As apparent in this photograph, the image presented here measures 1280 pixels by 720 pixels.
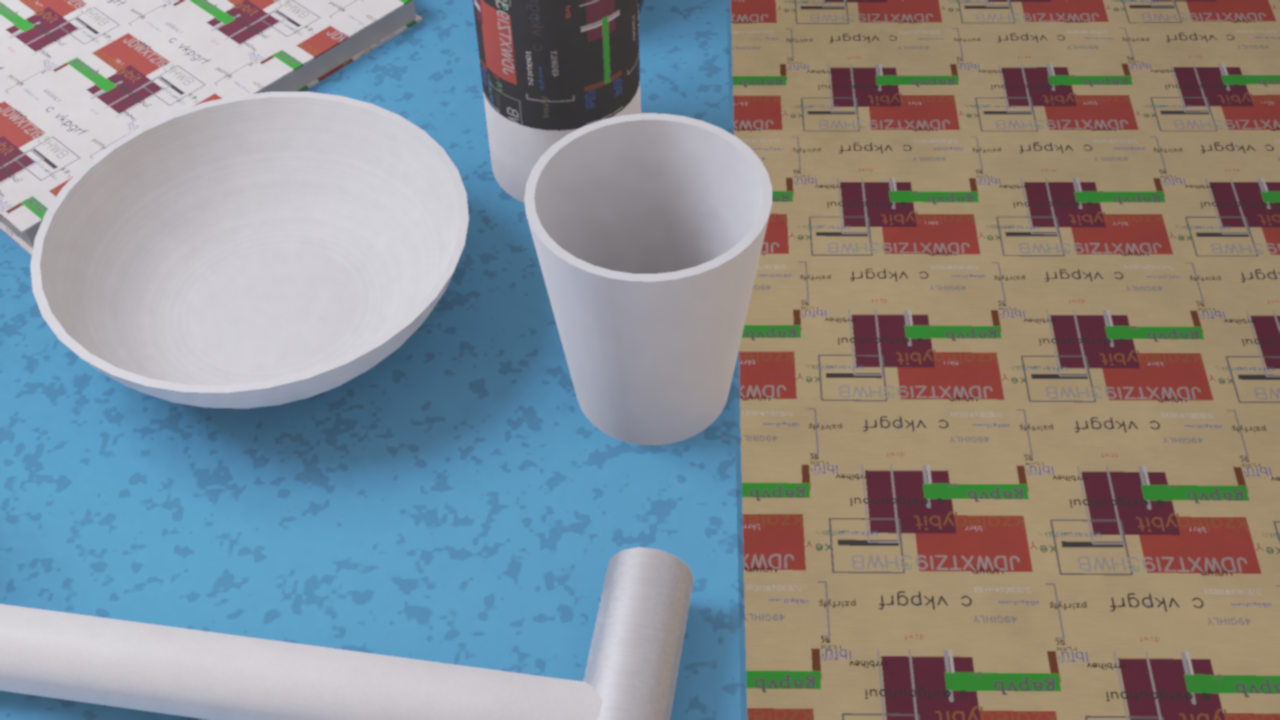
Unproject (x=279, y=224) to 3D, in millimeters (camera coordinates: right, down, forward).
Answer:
(-137, -52, 621)

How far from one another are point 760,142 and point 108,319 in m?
1.083

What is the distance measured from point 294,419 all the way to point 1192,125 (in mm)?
1252

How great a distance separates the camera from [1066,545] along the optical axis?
1.268 meters

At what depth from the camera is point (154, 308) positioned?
0.592 m

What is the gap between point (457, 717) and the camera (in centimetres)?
45.9

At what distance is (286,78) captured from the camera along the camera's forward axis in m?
0.674

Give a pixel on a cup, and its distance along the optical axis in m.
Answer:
(649,222), 0.553 m

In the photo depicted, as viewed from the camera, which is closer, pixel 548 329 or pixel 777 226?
pixel 548 329

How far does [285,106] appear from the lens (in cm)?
61.4

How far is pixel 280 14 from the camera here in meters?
0.697

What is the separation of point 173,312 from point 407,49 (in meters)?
0.173

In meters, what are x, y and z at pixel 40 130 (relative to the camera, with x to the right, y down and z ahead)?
(-0.239, -0.091, 0.649)

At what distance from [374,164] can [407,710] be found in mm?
233

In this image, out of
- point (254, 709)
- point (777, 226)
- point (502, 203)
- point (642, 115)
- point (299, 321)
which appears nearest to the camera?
point (254, 709)

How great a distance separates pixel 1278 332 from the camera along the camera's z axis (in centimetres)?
141.3

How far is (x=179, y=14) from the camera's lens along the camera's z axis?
699mm

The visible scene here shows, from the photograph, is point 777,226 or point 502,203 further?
point 777,226
